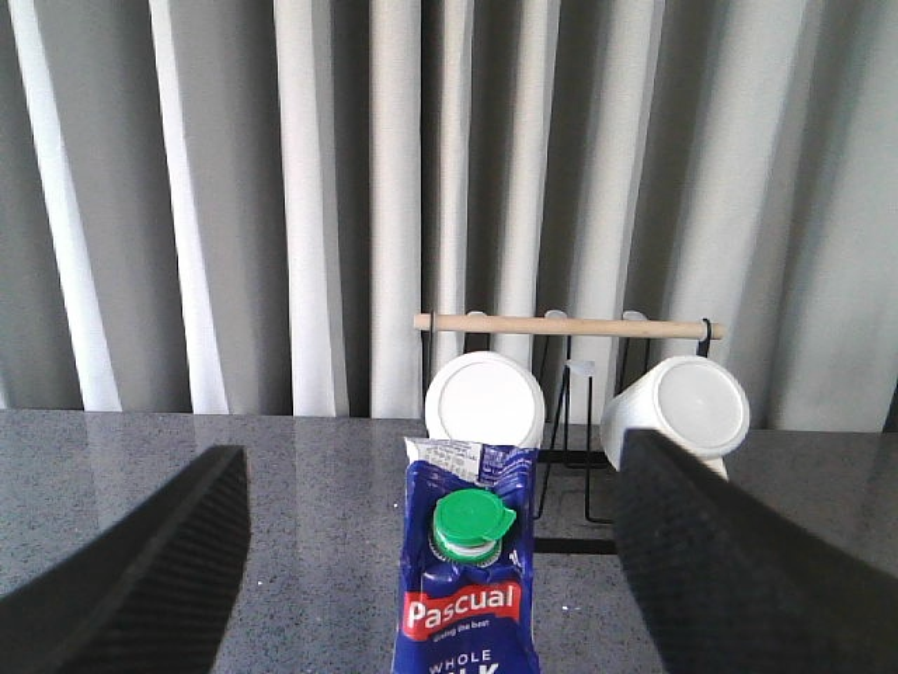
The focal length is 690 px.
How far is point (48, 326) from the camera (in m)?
0.730
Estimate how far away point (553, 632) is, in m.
0.486
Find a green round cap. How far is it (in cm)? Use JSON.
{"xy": [472, 518], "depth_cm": 28.8}
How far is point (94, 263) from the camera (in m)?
0.661
